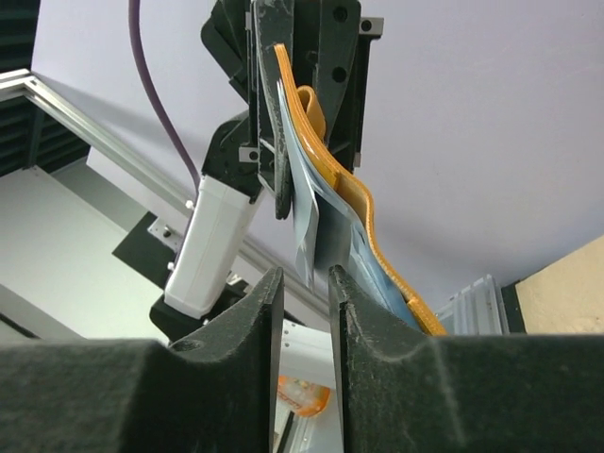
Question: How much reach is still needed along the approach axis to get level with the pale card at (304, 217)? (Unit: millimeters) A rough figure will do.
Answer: 15

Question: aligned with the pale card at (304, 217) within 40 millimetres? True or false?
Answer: true

